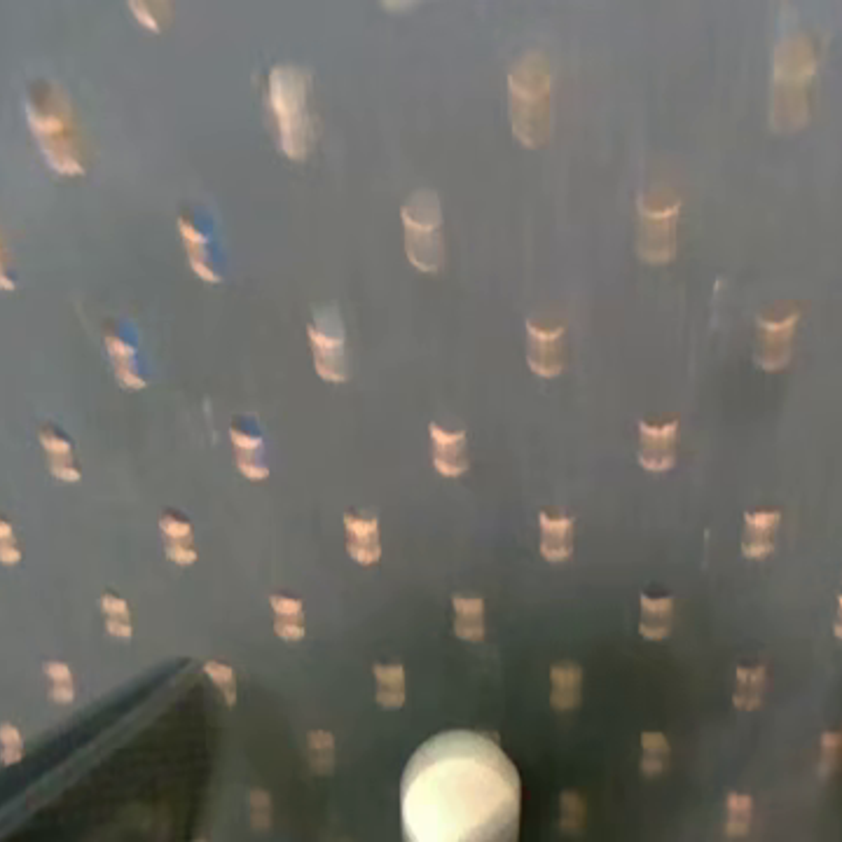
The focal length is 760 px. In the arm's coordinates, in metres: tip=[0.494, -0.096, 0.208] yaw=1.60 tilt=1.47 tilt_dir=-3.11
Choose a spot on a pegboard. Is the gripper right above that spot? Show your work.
Pegboard: at (527, 370)
Going straight down, the gripper lands at: (539, 790)
Offset right in the image ≈ -0.001 m
Offset up in the image ≈ 0.019 m
Image right, in the arm's axes = (cos(yaw), sin(yaw)) = (cos(1.60), sin(1.60)) = (-0.029, 1.000)
Image up, in the arm's axes = (-sin(yaw), cos(yaw)) = (-1.000, -0.029)
Move = offset right * image right + offset up * image up = -0.001 * (-0.029, 1.000) + 0.019 * (-1.000, -0.029) = (-0.019, -0.002) m
Goal = tip + move = (0.494, -0.096) + (-0.019, -0.002) = (0.475, -0.098) m
Length of the move = sqrt((-0.019)^2 + (-0.002)^2) = 0.019 m
Lined up (within 0.02 m)? 0.019 < 0.02, so yes
